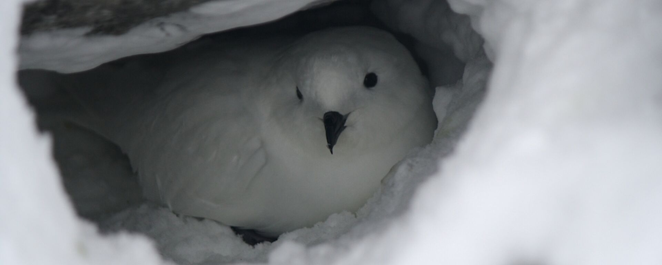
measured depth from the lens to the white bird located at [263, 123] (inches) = 16
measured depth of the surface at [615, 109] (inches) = 11
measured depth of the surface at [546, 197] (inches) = 11
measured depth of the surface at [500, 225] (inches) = 11
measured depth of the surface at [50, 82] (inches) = 17
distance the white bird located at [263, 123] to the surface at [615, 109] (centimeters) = 17
